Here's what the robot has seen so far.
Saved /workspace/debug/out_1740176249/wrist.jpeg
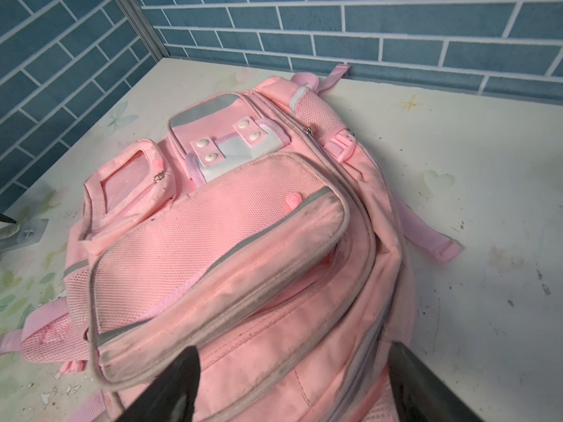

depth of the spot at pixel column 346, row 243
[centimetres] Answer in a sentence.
In this image, the depth of the spot at pixel column 346, row 243 is roughly 18.8 cm.

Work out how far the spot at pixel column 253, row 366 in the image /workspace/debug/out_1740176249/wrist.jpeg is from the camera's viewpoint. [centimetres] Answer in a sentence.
The z-distance from the camera to the spot at pixel column 253, row 366 in the image /workspace/debug/out_1740176249/wrist.jpeg is 14.9 cm.

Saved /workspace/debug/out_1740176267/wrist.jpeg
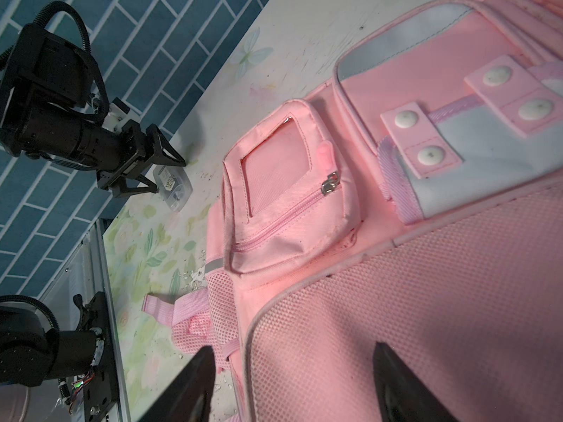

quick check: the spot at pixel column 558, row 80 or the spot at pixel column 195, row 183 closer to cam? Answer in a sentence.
In the depth comparison of the spot at pixel column 558, row 80 and the spot at pixel column 195, row 183, the closer one is the spot at pixel column 558, row 80.

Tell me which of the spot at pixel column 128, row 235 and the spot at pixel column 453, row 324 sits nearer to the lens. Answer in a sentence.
Of the spot at pixel column 128, row 235 and the spot at pixel column 453, row 324, the shallower in depth is the spot at pixel column 453, row 324.

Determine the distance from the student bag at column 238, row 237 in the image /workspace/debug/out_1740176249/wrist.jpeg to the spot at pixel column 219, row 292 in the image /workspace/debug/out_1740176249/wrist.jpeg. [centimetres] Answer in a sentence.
The straight-line distance between the student bag at column 238, row 237 in the image /workspace/debug/out_1740176249/wrist.jpeg and the spot at pixel column 219, row 292 in the image /workspace/debug/out_1740176249/wrist.jpeg is 4.4 cm.

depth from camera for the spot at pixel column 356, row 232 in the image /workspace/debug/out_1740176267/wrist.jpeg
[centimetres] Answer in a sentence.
The spot at pixel column 356, row 232 in the image /workspace/debug/out_1740176267/wrist.jpeg sits 14.9 cm from the camera.

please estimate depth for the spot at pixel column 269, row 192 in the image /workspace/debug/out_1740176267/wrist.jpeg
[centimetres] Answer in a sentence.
In camera coordinates, the spot at pixel column 269, row 192 in the image /workspace/debug/out_1740176267/wrist.jpeg has a depth of 21.4 cm.

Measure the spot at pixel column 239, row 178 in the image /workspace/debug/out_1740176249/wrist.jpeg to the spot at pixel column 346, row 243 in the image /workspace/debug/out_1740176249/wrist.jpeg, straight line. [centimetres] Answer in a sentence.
Going straight from the spot at pixel column 239, row 178 in the image /workspace/debug/out_1740176249/wrist.jpeg to the spot at pixel column 346, row 243 in the image /workspace/debug/out_1740176249/wrist.jpeg covers 12.5 cm.

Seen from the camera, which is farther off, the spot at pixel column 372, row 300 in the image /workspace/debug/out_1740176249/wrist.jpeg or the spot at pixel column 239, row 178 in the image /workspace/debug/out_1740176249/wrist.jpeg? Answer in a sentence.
Ranking the spot at pixel column 372, row 300 in the image /workspace/debug/out_1740176249/wrist.jpeg and the spot at pixel column 239, row 178 in the image /workspace/debug/out_1740176249/wrist.jpeg by depth, the farther comes out as the spot at pixel column 239, row 178 in the image /workspace/debug/out_1740176249/wrist.jpeg.

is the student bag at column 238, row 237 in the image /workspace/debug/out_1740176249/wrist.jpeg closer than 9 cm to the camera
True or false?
false

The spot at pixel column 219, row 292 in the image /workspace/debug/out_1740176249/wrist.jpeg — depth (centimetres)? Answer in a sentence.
Looking through the camera, the spot at pixel column 219, row 292 in the image /workspace/debug/out_1740176249/wrist.jpeg is about 17.5 cm away.

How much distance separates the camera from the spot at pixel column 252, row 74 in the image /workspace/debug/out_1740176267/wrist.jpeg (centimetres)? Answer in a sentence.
The spot at pixel column 252, row 74 in the image /workspace/debug/out_1740176267/wrist.jpeg is at a depth of 44.1 cm.

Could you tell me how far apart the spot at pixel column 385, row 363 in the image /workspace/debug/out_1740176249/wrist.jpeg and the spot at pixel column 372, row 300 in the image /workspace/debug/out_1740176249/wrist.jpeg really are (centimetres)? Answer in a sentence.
The Euclidean distance from the spot at pixel column 385, row 363 in the image /workspace/debug/out_1740176249/wrist.jpeg to the spot at pixel column 372, row 300 in the image /workspace/debug/out_1740176249/wrist.jpeg measures 4.0 cm.

